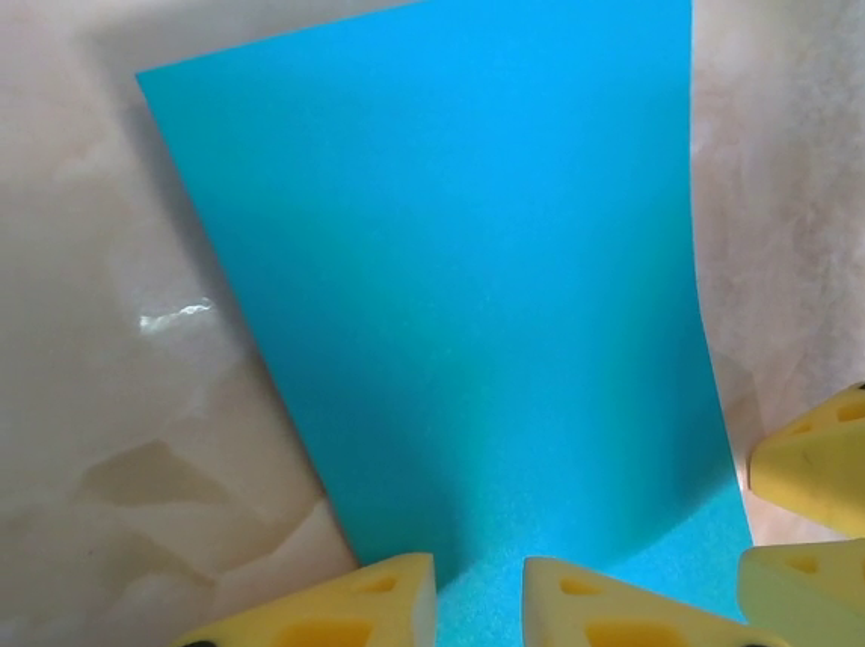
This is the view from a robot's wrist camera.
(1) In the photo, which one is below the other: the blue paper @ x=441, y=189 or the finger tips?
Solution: In the photo, the finger tips are below the blue paper @ x=441, y=189.
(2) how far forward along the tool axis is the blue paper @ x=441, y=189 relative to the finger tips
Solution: About 2.3cm, forward only.
